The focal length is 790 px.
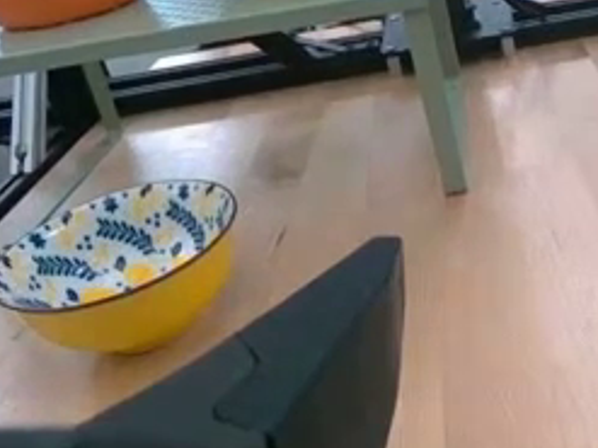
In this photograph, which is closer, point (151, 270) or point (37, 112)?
point (151, 270)

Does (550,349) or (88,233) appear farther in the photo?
(88,233)

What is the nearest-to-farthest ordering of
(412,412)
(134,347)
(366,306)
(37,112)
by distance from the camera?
(366,306) < (412,412) < (134,347) < (37,112)

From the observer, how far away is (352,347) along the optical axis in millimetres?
79

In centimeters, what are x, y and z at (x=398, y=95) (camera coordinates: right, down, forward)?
(9.6, -12.4, 74.6)

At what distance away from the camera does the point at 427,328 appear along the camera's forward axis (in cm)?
42.4

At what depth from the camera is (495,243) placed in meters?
0.476

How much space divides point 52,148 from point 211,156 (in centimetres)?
20.3

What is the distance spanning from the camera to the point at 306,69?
85.5 cm

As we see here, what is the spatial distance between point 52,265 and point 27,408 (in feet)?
0.276

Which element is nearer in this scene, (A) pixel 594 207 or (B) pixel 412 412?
(B) pixel 412 412

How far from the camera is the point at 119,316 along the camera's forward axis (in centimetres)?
42.5

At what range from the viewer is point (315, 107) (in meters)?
0.773

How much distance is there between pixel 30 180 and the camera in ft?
2.613

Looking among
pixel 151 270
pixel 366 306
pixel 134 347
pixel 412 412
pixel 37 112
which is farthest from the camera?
pixel 37 112

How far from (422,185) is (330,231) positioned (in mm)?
78

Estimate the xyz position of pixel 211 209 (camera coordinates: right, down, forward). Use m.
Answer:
(-0.049, -0.010, 0.498)

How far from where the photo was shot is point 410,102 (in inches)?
28.60

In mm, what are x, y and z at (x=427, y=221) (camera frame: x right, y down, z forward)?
(87, -2, 523)

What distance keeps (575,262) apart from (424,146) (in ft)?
0.727

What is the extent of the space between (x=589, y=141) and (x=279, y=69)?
396 mm

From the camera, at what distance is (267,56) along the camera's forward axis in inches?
35.10

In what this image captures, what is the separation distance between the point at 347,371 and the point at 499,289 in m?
0.373
